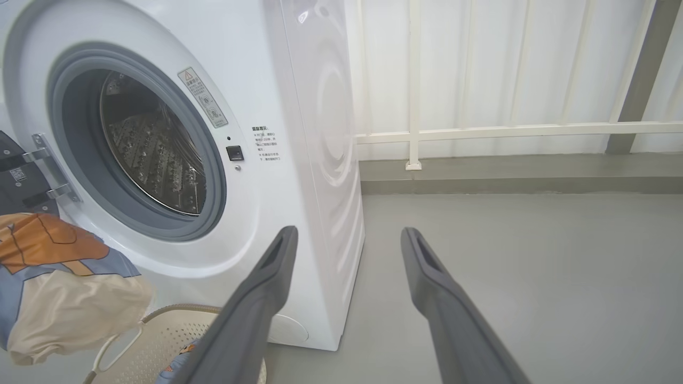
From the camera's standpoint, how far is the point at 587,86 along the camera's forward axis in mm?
896

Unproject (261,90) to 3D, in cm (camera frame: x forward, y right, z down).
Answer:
(29.8, -8.9, -11.6)

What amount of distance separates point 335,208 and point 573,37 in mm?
1034

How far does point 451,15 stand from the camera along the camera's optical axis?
0.90m

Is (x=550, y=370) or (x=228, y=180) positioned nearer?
(x=228, y=180)

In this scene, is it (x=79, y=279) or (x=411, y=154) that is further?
(x=411, y=154)

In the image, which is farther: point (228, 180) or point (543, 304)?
point (543, 304)

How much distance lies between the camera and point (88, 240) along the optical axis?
1.053 ft

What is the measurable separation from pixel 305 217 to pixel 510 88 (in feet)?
3.28

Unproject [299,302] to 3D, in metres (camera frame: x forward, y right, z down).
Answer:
(0.464, -0.071, 0.196)

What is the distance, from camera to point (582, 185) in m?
0.92

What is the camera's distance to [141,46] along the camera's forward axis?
1.046 ft

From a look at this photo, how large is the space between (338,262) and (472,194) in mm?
731

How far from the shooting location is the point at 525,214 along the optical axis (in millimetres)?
879

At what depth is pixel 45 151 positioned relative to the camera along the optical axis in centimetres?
43.1

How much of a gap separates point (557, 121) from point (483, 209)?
0.46 meters

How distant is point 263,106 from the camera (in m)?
0.31

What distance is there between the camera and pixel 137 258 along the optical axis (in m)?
0.52

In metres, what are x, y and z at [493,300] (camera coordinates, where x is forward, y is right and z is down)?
(0.611, 0.366, 0.256)

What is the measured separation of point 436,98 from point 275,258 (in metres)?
1.11

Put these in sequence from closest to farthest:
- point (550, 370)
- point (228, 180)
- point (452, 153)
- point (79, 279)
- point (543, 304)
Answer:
1. point (79, 279)
2. point (228, 180)
3. point (550, 370)
4. point (543, 304)
5. point (452, 153)

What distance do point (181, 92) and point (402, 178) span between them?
87.9cm

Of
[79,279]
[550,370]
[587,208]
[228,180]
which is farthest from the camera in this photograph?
[587,208]
